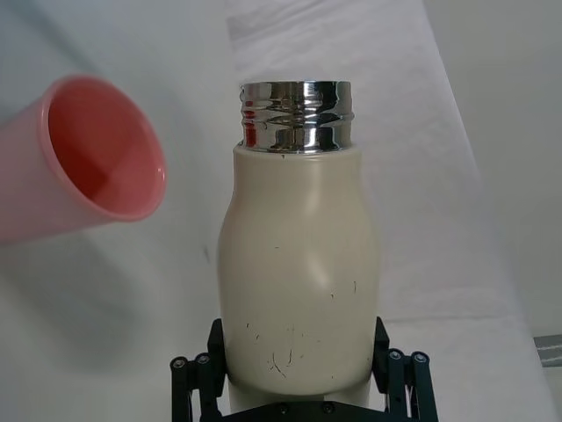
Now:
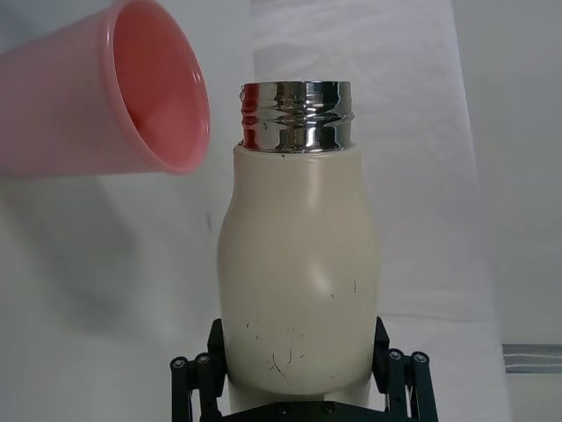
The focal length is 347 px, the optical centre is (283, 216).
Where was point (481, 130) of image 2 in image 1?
[483, 119]
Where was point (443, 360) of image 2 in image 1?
[467, 357]
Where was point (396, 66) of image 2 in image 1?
[378, 72]
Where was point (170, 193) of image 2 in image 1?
[162, 232]
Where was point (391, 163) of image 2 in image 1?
[387, 168]
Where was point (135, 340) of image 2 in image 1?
[138, 374]
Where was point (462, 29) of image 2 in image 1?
[447, 23]
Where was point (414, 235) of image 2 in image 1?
[421, 235]
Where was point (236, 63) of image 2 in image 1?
[221, 98]
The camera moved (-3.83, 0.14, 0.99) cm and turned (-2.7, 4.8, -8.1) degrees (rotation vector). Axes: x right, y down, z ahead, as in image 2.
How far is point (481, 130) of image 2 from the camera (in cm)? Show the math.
Match in image 1: (483, 119)
Lens distortion: small
Corrected for the turn = (483, 119) rotated by (2.7, -4.8, 8.1) degrees = (460, 132)
Disparity in x = 460 − 481 = -21 px
Pixels from centre = 460 − 283 = 177 px
Depth = (focal length × move right − pixels from centre × move ahead) ÷ disparity = (347 × (-3.83) − 177 × 0.99) ÷ (-21) = (-1329.01 − 175.23) ÷ (-21) = -1504.24 ÷ (-21) = 71.6 cm
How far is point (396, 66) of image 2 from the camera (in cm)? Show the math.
Match in image 1: (378, 72)
Lens distortion: small
Corrected for the turn = (378, 72) rotated by (2.7, -4.8, 8.1) degrees = (369, 69)
Disparity in x = 369 − 396 = -27 px
Pixels from centre = 369 − 283 = 86 px
Depth = (focal length × move right − pixels from centre × move ahead) ÷ disparity = (347 × (-3.83) − 86 × 0.99) ÷ (-27) = (-1329.01 − 85.14) ÷ (-27) = -1414.15 ÷ (-27) = 52.4 cm
